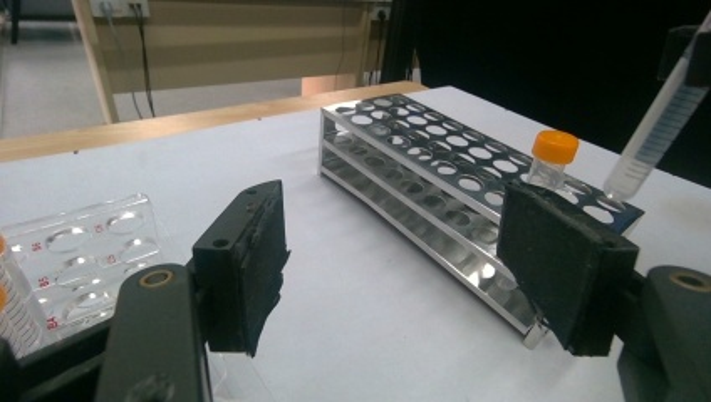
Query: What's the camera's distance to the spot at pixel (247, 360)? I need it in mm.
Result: around 203 millimeters
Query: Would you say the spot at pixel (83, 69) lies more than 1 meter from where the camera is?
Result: yes
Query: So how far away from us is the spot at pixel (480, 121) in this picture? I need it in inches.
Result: around 21.9 inches
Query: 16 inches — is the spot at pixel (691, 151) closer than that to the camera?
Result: no
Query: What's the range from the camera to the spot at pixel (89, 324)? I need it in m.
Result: around 0.139 meters
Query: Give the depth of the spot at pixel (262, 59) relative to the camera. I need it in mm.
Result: around 1577 millimeters
